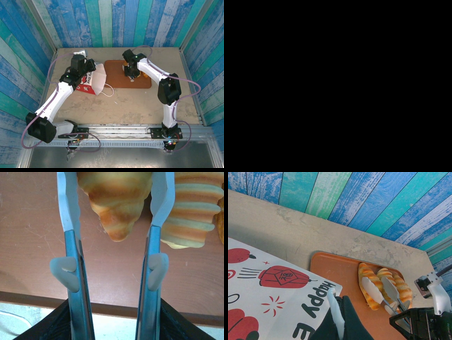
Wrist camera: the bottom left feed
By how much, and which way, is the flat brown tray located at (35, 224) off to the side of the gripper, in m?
left by 0.104 m
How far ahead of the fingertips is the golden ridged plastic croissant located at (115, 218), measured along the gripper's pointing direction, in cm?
~6.7 cm
